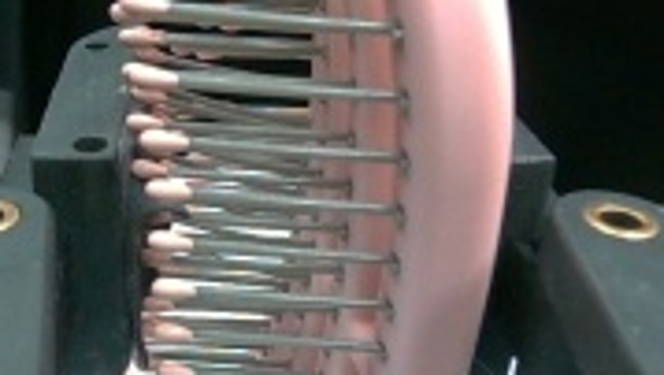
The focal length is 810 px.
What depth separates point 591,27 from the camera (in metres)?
1.13

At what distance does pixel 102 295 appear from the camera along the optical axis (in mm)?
86

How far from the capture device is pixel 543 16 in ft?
3.78

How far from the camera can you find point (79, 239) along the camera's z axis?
0.272ft

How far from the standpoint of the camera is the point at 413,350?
0.271ft

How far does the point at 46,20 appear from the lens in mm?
1443

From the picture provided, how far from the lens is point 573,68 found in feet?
3.79
